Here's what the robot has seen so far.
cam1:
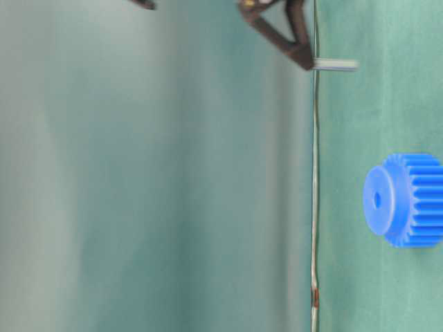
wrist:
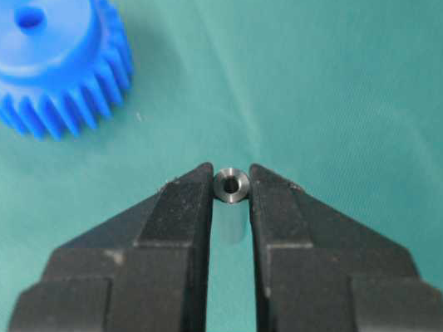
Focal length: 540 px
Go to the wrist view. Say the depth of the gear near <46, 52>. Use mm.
That's 245 millimetres.

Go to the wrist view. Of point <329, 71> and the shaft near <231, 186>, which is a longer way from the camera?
Point <329, 71>.

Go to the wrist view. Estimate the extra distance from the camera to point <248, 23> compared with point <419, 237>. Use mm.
By about 55 millimetres.

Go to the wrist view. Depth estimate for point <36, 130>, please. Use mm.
269 millimetres.

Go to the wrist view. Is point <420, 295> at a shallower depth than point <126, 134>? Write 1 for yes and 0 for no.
1

